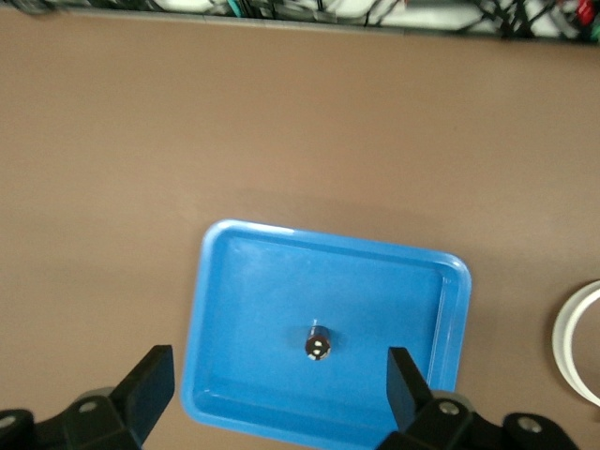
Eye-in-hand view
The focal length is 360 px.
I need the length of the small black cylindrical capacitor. Approx. 0.044 meters.
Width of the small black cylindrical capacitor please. Approx. 0.029 meters.
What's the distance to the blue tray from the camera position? Approx. 0.477 meters.
